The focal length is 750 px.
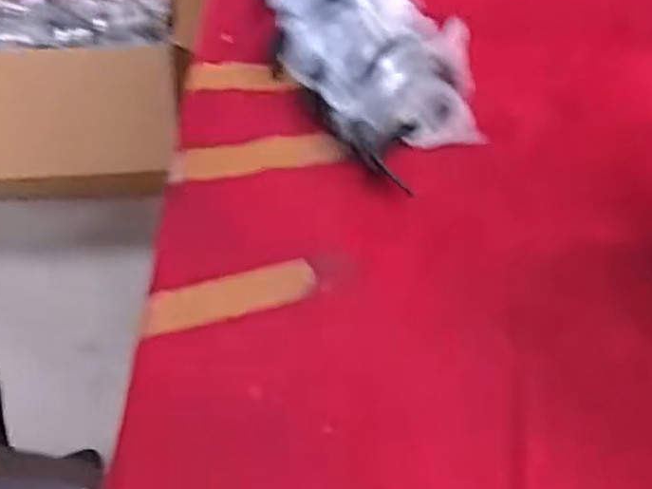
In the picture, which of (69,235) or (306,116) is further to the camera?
(69,235)

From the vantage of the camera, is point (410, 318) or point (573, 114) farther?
point (573, 114)

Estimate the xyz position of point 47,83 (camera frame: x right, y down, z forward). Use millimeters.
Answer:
(-479, -277, 1322)

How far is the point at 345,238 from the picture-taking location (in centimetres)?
59.8

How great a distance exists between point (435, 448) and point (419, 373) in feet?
0.184

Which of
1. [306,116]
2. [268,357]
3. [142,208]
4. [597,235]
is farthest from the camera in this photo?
[142,208]

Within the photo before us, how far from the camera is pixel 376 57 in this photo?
0.660m

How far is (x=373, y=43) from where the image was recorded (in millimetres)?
660

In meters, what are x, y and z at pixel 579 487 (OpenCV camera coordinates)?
(0.167, 0.160, 0.485)

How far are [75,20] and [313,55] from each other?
3.559ft

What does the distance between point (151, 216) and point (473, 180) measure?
0.968m

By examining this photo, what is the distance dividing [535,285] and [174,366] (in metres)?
0.289

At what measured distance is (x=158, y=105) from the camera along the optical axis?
126.1 cm

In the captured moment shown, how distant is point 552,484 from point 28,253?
1.263 meters

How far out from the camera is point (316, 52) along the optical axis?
0.695 meters

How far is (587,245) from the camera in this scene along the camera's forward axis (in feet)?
2.030

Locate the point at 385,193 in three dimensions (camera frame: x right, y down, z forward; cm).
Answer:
(5.0, -4.2, 62.6)

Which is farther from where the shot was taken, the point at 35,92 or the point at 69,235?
the point at 69,235

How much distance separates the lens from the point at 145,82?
1.251 m

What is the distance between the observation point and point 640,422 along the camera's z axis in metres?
0.520

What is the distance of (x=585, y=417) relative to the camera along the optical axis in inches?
20.62

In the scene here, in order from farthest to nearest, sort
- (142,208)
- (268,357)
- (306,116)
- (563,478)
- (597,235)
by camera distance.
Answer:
(142,208)
(306,116)
(597,235)
(268,357)
(563,478)

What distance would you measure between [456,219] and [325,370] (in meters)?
0.179
